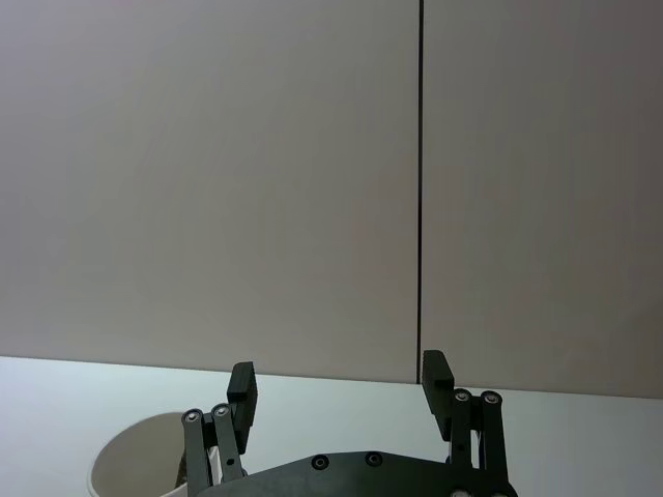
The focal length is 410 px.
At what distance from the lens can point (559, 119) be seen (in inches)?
15.52

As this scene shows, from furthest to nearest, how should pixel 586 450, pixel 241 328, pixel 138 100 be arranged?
pixel 241 328, pixel 138 100, pixel 586 450

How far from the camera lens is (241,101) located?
17.81 inches

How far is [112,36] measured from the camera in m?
0.456

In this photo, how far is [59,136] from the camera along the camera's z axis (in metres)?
0.509

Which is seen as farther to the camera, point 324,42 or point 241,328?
point 241,328

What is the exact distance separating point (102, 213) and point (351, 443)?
42.4 cm

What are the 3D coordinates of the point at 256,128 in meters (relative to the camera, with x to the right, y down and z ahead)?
(-0.081, -0.135, 0.459)

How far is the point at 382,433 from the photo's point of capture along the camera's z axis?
17.72 inches

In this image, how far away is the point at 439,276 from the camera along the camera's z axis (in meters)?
0.474

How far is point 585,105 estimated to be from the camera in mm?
385

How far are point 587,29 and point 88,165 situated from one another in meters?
0.567

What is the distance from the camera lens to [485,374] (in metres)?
0.504

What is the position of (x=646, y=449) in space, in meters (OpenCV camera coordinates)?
(0.320, 0.202, 0.408)

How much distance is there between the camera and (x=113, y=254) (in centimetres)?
55.2

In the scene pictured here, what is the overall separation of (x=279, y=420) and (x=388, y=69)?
1.341ft

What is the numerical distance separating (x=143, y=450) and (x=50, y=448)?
22.7 cm

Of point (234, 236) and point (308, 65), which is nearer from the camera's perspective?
point (308, 65)

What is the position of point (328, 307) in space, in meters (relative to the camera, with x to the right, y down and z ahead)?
(0.000, 0.073, 0.516)

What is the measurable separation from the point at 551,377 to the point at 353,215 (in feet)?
1.010

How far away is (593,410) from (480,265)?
21.0 centimetres

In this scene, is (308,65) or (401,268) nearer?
(308,65)

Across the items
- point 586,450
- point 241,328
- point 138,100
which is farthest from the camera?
point 241,328
